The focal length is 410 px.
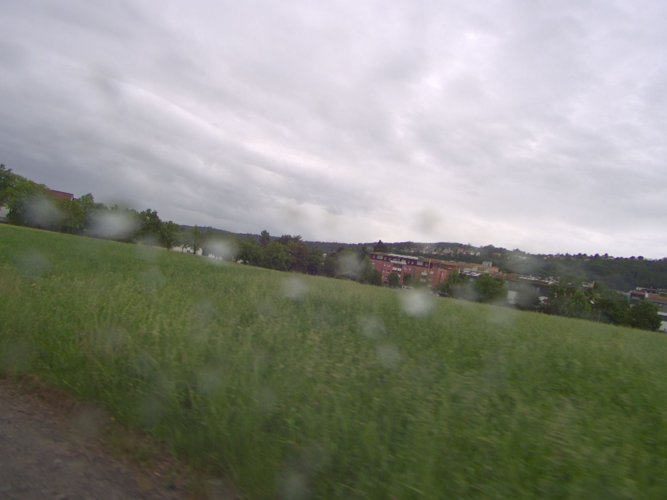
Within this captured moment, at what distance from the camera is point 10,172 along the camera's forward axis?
76.3 meters

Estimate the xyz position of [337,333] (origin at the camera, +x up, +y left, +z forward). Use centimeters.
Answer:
(-139, -6, 707)

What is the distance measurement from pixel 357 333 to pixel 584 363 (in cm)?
361

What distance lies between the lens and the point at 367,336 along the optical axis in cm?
673

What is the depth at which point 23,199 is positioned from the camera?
74817 millimetres

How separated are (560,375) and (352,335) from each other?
320 cm

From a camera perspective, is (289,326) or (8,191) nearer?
(289,326)

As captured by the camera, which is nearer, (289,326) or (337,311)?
(289,326)

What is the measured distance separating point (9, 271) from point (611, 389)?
421 inches

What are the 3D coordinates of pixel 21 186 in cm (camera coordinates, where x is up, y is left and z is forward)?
(1160, 5930, 7561)

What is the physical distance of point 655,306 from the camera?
81.0 m

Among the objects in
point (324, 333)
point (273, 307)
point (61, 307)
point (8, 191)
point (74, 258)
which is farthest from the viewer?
point (8, 191)

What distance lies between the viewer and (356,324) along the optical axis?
8.26 m

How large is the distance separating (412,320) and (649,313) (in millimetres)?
90892

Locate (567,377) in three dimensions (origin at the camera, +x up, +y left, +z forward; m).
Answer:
(-1.68, -3.19, 5.74)

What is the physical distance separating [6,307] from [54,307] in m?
0.92

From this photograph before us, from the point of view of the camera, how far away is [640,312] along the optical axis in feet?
263

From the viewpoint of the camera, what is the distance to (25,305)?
5288 mm

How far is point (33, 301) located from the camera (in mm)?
5693

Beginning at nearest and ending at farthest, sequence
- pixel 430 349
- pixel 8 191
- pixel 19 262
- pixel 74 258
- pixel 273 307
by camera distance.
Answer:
1. pixel 430 349
2. pixel 273 307
3. pixel 19 262
4. pixel 74 258
5. pixel 8 191

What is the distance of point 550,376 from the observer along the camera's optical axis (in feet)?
20.0

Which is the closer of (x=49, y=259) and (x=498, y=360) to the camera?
(x=498, y=360)

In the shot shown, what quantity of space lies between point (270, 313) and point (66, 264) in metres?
6.10
